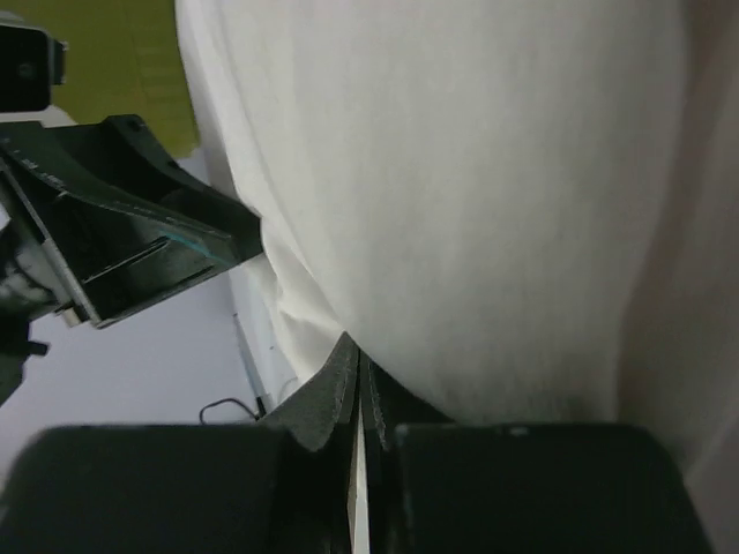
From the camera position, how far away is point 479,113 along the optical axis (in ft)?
0.273

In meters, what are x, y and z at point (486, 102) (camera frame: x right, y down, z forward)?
(0.022, -0.032, 0.081)

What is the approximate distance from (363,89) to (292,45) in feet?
0.136

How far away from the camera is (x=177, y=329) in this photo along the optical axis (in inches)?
33.21

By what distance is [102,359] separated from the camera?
0.808 metres

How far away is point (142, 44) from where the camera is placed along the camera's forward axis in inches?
15.98

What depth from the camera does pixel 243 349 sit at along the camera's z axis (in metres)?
0.803

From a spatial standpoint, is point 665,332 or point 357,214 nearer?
point 665,332

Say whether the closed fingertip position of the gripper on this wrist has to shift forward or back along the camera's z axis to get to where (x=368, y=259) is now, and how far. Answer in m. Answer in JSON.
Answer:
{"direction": "back", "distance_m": 0.023}

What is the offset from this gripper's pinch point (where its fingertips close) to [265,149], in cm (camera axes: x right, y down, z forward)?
(-3.8, -7.1, 2.7)

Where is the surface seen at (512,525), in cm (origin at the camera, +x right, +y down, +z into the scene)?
(1.0, 1.6, 3.0)

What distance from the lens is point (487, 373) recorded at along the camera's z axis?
96 mm

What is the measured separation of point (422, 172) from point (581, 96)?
40 millimetres

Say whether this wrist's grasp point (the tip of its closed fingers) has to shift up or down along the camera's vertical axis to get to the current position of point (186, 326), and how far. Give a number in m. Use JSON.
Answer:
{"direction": "down", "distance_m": 0.070}

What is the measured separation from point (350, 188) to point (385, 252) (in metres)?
0.022

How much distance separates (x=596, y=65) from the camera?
6.4 cm

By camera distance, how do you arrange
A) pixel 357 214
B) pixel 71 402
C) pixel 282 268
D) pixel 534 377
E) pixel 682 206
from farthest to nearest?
pixel 71 402, pixel 282 268, pixel 357 214, pixel 534 377, pixel 682 206

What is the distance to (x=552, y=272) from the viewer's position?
79 millimetres

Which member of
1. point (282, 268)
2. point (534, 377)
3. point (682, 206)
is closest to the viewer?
point (682, 206)

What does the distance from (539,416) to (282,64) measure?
0.422 feet

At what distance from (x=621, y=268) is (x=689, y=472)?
0.104 ft

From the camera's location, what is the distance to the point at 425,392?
11.3 centimetres

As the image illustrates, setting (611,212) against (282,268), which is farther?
(282,268)

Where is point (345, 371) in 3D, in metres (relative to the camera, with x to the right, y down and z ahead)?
(-0.005, 0.022, 0.106)

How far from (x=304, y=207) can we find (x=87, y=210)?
5.05 inches

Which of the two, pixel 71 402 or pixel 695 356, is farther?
pixel 71 402

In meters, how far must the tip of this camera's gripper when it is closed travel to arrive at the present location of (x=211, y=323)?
0.782
